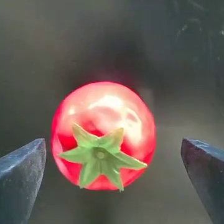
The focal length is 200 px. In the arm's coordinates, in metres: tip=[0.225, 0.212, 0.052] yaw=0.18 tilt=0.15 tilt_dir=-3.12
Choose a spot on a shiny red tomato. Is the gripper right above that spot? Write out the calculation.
Shiny red tomato: at (104, 135)
Spot straight below the gripper: (116, 146)
Error right in the image ≈ -0.007 m
Error up in the image ≈ 0.006 m
Image right, in the arm's axes = (cos(yaw), sin(yaw)) = (cos(0.18), sin(0.18)) = (0.984, 0.179)
Image up, in the arm's axes = (-sin(yaw), cos(yaw)) = (-0.179, 0.984)
Move = error right × image right + error up × image up = -0.007 × (0.984, 0.179) + 0.006 × (-0.179, 0.984) = (-0.008, 0.005) m
Goal = tip + move = (0.225, 0.212) + (-0.008, 0.005) = (0.217, 0.217) m
Length of the move = √((-0.008)² + 0.005²) = 0.009 m
Lined up (within 0.02 m)? 0.009 < 0.02, so yes
